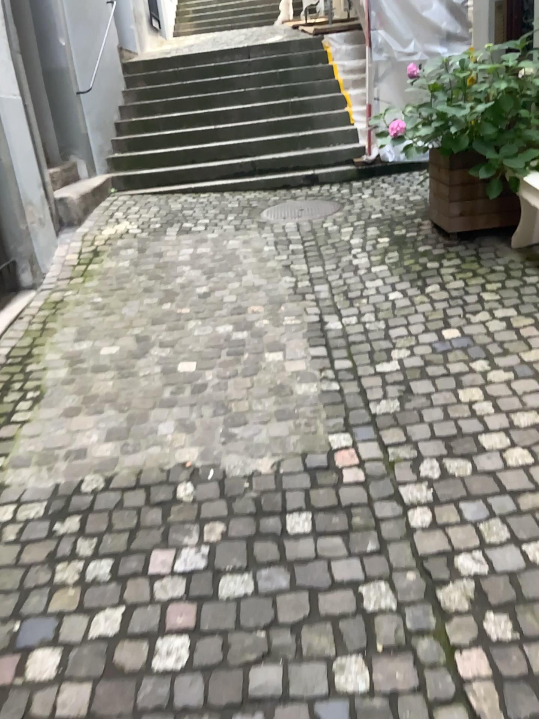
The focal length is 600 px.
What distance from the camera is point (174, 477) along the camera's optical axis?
2.19m

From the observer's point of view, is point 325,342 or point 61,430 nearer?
point 61,430

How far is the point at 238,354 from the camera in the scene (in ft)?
9.77

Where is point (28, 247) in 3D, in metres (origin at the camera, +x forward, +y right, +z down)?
(4.15, -1.65, -0.72)

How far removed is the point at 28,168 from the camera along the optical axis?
4.12m

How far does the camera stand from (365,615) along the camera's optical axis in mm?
1625

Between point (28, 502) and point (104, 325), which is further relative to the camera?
point (104, 325)

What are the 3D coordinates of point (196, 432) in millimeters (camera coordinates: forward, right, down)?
(2426, -289, 325)

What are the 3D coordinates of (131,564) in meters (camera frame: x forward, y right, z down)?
(1.83, -0.41, 0.65)

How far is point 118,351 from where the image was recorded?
313 centimetres

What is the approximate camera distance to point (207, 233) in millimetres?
4793

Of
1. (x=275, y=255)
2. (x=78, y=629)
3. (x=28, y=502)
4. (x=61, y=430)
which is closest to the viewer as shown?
(x=78, y=629)

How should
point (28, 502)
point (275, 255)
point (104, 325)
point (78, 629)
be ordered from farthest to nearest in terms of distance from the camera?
point (275, 255)
point (104, 325)
point (28, 502)
point (78, 629)

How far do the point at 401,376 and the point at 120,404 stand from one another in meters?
1.24

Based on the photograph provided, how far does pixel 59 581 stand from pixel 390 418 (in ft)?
4.35

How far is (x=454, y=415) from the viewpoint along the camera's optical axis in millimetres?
2328

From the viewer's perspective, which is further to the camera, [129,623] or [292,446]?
[292,446]

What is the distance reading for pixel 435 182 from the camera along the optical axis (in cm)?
376

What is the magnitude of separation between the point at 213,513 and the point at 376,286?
1.94 meters

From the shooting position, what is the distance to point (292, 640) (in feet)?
5.15

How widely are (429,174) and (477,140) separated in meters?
0.44

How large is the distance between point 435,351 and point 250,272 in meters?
1.59

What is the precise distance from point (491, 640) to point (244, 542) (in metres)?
0.74
